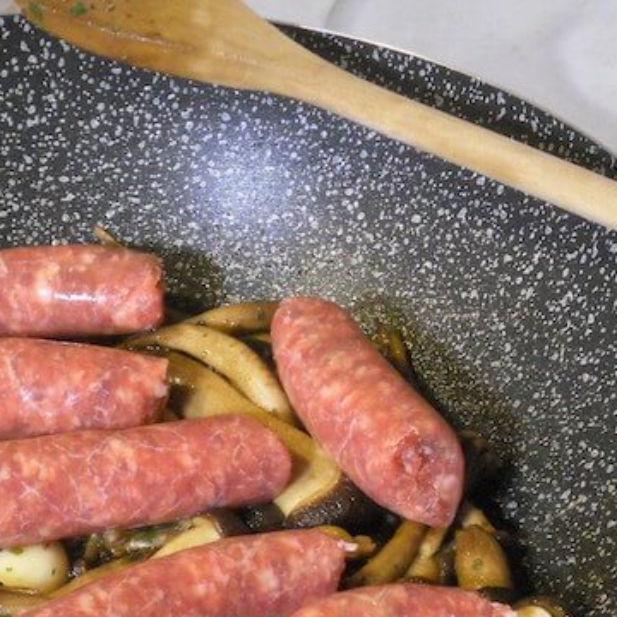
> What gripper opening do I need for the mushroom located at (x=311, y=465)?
2.1cm
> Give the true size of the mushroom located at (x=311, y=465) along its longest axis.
6.9cm
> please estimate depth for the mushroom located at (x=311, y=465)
54.3cm
